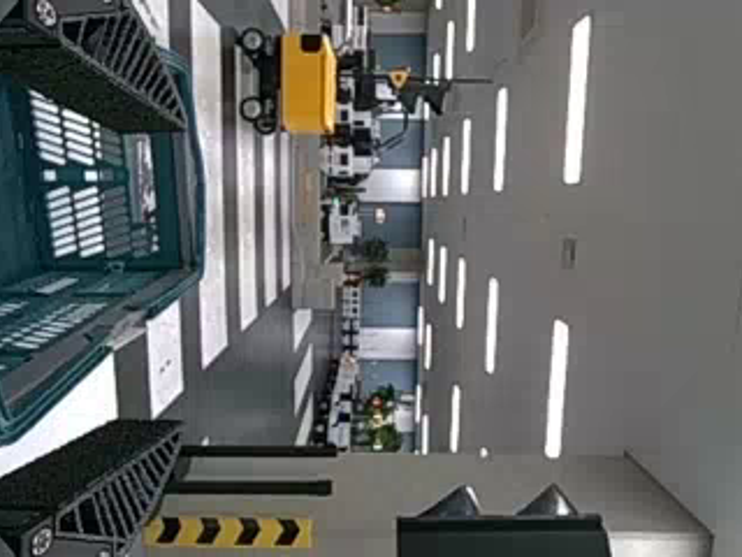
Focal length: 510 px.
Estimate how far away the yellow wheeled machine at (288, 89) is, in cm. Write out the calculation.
True span ~ 71.9 cm
Endpoints: (288, 35), (288, 131)
Span in pixels = 131 - 35 = 96 px
Distance from the camera = focal length * true span / span in pixels = 510 * 71.9 / 96 = 382.0 cm
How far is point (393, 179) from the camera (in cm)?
1279.2
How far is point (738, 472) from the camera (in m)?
2.201
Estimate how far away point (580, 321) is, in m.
3.887
